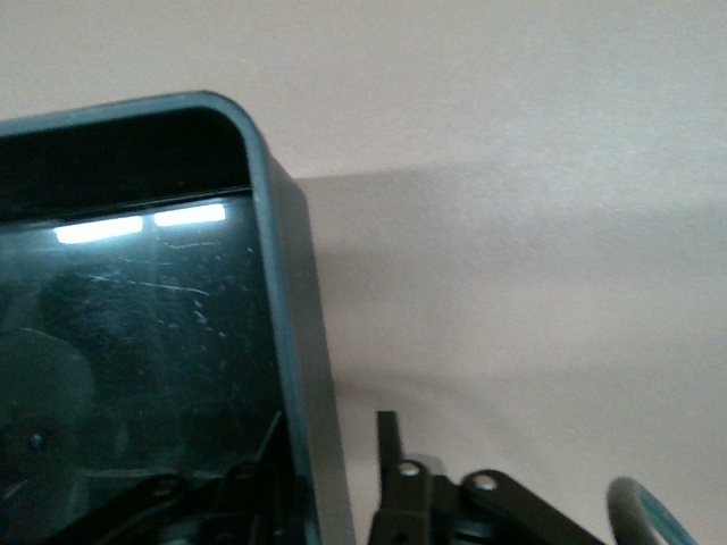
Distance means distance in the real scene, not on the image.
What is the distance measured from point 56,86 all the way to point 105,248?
80mm

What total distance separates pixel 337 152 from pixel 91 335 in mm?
143

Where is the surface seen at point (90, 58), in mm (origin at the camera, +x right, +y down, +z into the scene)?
(-128, -100, 201)

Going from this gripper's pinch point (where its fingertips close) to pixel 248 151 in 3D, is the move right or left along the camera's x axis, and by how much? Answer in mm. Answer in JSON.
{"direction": "left", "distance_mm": 18}

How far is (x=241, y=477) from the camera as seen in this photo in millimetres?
114

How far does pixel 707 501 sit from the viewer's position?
21.3 centimetres

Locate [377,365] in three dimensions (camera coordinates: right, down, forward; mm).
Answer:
(5, 44, 213)

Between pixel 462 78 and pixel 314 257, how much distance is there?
0.342ft

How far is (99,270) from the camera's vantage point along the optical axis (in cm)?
20.0

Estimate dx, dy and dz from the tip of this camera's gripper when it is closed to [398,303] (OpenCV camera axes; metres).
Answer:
(0.026, -0.046, 0.045)

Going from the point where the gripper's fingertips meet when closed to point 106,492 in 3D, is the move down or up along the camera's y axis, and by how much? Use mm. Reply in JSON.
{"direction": "down", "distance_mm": 44}

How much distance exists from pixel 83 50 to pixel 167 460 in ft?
0.639

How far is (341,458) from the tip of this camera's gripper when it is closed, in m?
0.038

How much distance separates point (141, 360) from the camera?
20.3 centimetres

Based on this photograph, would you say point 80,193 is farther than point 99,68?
No

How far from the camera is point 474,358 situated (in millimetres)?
210

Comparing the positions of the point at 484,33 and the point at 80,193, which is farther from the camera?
the point at 484,33

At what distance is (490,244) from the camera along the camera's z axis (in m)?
0.203

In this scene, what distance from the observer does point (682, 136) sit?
7.62 inches

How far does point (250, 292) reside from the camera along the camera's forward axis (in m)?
0.199

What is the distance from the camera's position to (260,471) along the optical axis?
117 millimetres

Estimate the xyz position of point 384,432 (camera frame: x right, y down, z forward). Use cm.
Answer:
(0.6, 5.1, 14.2)

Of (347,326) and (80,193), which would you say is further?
(347,326)

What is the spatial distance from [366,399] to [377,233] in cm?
8.1

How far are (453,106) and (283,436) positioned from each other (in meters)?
0.154
